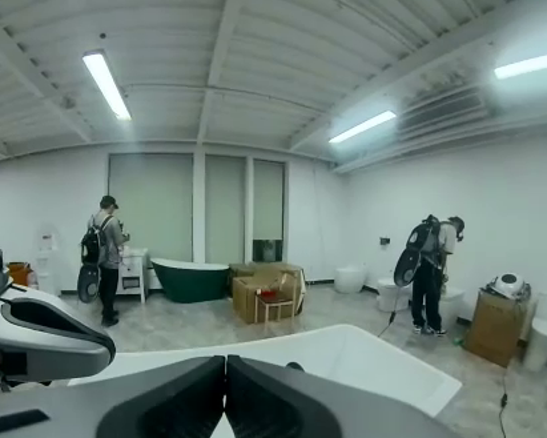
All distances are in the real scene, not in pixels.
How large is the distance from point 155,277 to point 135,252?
2.337ft

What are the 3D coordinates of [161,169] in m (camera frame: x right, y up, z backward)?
(-2.132, 1.046, -3.579)

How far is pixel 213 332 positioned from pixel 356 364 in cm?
175.3

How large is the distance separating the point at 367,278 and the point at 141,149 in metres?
5.416

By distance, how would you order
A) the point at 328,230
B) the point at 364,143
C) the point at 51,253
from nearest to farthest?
the point at 51,253
the point at 364,143
the point at 328,230

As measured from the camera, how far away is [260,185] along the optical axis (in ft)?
14.442

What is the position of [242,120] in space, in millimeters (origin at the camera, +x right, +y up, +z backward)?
(-472, 1713, -3390)

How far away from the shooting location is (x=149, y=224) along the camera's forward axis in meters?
3.407

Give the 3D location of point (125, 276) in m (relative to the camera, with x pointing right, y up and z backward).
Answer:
(-2.410, -0.876, -2.636)

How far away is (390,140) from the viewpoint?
3.519 meters

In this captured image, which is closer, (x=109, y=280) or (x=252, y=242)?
(x=109, y=280)

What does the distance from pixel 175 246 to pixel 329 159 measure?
151.92 inches

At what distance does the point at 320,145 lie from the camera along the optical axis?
439.1 centimetres

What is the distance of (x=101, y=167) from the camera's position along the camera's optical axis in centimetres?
301.8

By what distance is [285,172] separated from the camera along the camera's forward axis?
4.625 m

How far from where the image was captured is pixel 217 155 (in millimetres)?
4010

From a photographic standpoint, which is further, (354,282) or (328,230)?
(328,230)

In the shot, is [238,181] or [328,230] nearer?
[238,181]

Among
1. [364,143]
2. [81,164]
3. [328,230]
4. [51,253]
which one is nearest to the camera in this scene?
[51,253]

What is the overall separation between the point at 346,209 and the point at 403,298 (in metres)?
2.539

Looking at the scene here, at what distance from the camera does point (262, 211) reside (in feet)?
14.447

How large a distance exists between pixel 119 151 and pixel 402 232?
5597 mm

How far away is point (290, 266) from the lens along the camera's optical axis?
9.159 feet
